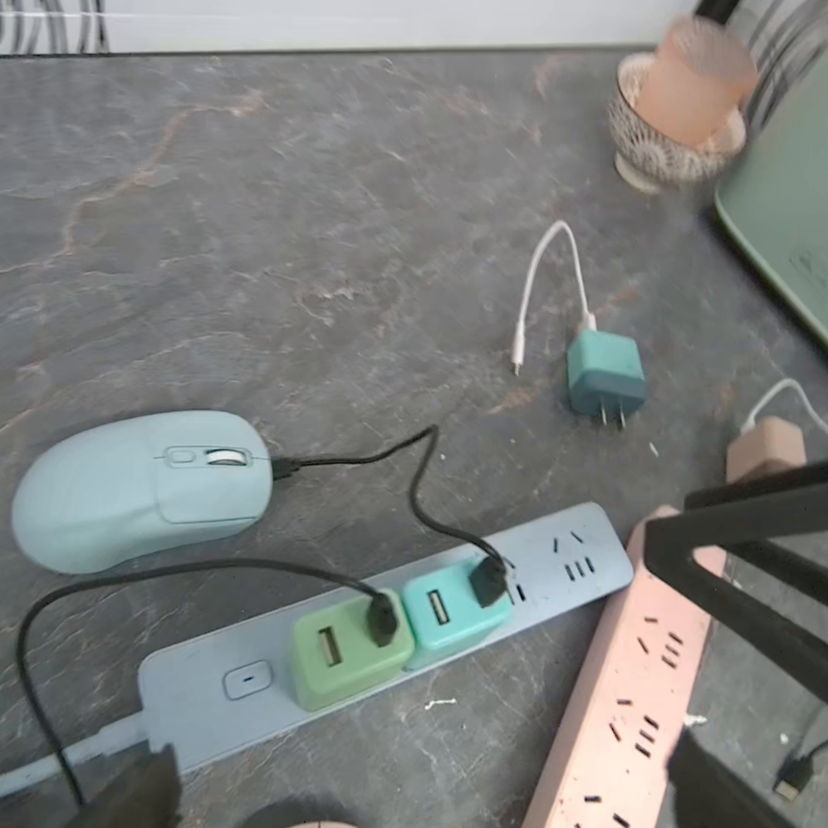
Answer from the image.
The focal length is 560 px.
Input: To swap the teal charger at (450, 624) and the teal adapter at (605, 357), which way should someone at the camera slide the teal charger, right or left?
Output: right
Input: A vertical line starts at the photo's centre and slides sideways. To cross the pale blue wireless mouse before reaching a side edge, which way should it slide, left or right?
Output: left
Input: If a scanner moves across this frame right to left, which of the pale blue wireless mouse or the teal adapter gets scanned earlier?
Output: the teal adapter
